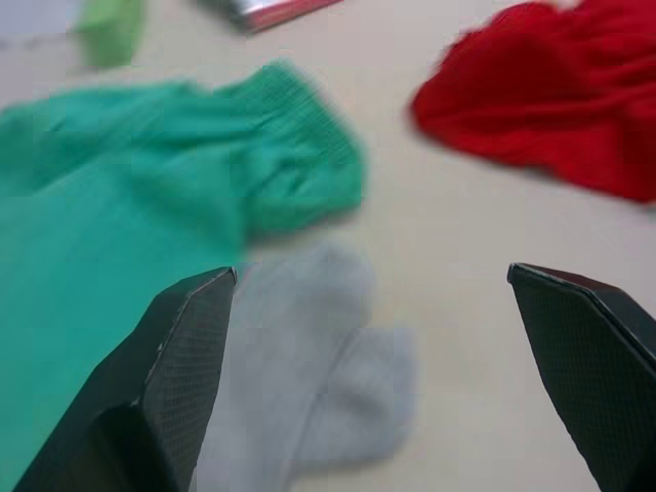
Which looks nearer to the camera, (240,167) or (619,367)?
(619,367)

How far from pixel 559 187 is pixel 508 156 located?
36mm

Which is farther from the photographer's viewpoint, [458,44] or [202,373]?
[458,44]

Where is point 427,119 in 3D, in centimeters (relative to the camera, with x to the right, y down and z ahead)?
(7.0, -8.8, 28.4)

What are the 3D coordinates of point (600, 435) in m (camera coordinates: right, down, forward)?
(0.046, 0.032, 0.068)

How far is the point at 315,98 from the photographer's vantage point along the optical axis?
0.253 m

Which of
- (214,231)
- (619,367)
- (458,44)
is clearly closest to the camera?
(619,367)

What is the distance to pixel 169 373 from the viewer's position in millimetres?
63

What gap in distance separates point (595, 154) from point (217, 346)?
27.2cm

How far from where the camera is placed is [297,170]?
223mm

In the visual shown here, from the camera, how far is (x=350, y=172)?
22.4cm

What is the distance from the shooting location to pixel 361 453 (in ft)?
0.461

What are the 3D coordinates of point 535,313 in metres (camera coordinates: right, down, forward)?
(0.047, 0.015, 0.090)

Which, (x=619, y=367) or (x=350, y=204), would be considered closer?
(x=619, y=367)

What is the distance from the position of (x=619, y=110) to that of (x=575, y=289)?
251mm

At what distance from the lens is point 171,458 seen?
0.061 meters

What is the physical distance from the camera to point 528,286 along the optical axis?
93 millimetres

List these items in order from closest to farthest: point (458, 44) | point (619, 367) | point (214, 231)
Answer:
1. point (619, 367)
2. point (214, 231)
3. point (458, 44)

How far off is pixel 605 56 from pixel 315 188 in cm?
23.5

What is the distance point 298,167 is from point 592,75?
0.211 m

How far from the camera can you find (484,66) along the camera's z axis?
265 mm

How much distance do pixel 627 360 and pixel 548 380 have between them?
0.086ft

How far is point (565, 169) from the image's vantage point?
25.6 cm
